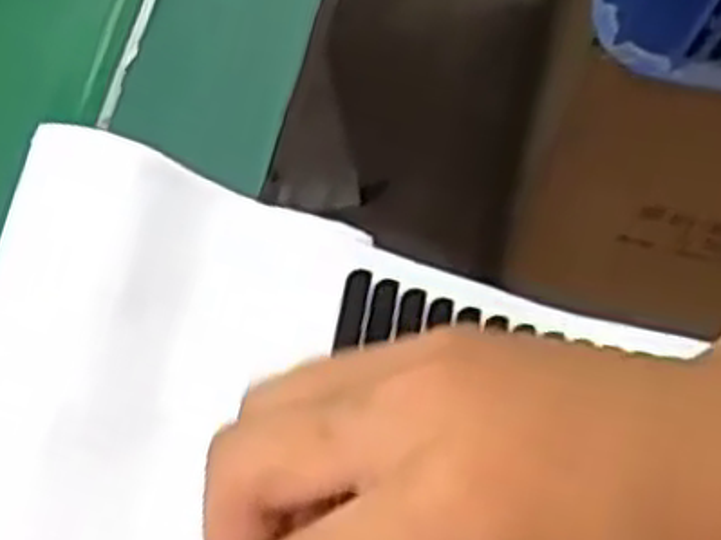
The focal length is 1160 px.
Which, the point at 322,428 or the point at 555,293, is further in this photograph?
the point at 555,293

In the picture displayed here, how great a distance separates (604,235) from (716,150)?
113 millimetres

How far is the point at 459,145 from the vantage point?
114.6 cm

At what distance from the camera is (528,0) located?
1.214 metres

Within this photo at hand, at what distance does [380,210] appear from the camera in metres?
1.117

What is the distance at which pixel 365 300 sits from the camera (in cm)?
33.8

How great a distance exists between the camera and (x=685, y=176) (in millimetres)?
897

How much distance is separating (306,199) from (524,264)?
9.12 inches

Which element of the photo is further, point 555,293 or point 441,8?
point 441,8

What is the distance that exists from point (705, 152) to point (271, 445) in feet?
2.313

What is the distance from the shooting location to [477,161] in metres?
1.142

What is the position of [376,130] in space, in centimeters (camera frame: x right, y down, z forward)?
(1.5, -13.5, 113.7)

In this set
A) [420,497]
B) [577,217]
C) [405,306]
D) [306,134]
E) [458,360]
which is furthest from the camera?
[306,134]

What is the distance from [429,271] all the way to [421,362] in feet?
0.336

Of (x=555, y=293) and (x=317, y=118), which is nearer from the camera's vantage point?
(x=555, y=293)

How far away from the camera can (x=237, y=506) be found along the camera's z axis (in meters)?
0.251

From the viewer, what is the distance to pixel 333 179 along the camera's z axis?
1113 millimetres

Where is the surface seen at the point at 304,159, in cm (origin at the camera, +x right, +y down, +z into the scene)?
(-5.4, -10.6, 111.4)

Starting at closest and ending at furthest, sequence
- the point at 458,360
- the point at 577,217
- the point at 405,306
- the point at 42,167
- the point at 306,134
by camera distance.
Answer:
the point at 458,360
the point at 42,167
the point at 405,306
the point at 577,217
the point at 306,134

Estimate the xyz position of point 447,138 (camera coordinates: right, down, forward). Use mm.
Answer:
(83, -129, 1146)

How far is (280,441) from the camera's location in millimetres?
241

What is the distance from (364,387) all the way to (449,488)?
0.034 metres

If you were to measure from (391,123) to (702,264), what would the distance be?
348 mm
